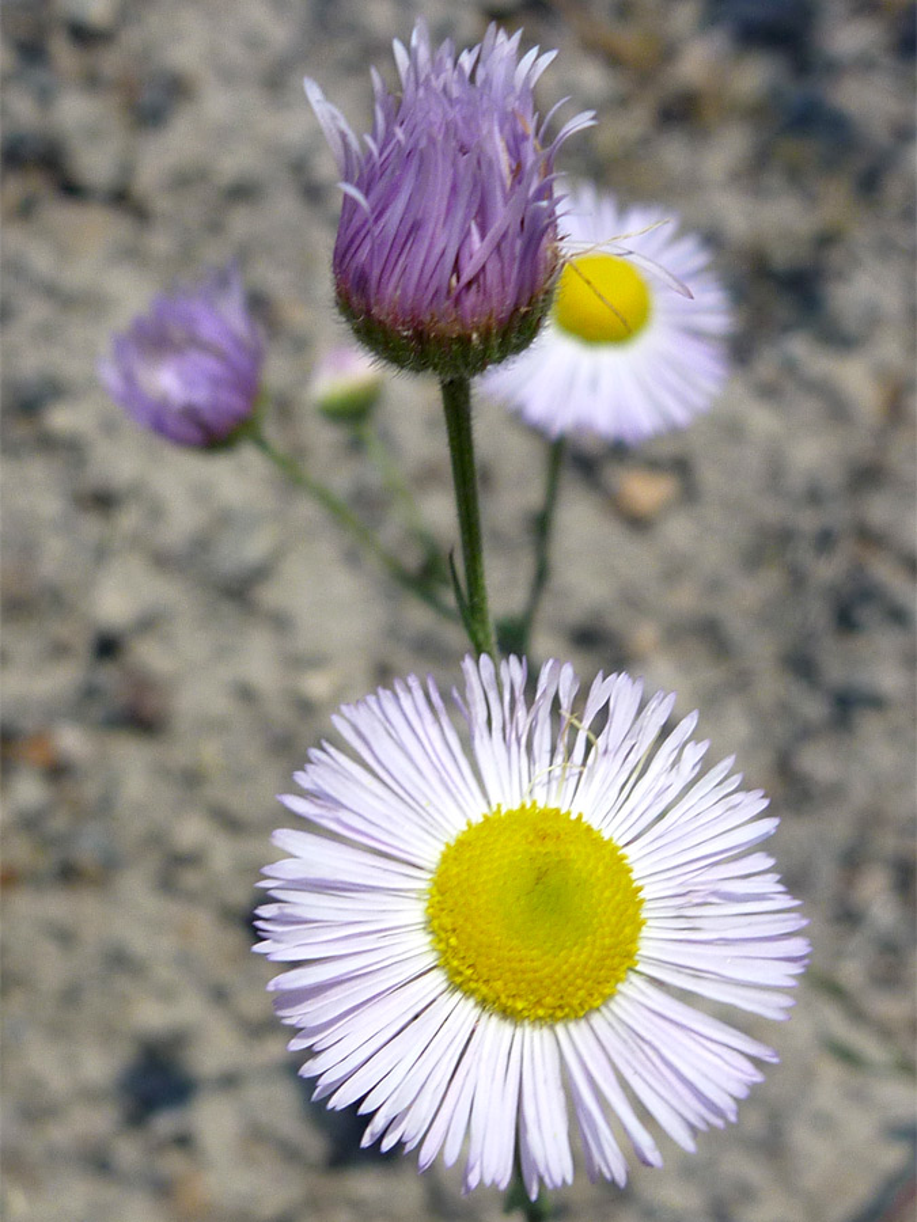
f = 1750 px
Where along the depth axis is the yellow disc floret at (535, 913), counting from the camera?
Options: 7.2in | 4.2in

4.2in

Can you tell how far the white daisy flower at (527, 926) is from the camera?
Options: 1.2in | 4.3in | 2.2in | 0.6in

4.3in

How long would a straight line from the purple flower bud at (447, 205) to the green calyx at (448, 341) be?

0.3in.

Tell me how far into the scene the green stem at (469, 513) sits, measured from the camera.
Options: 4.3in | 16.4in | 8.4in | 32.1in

4.3in

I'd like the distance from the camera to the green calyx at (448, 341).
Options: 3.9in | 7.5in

3.9in

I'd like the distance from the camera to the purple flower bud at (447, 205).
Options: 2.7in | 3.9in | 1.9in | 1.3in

3.9in

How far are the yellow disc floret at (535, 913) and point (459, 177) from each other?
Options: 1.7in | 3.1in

1.7in

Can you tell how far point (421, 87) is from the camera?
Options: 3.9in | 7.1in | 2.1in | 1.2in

3.9in

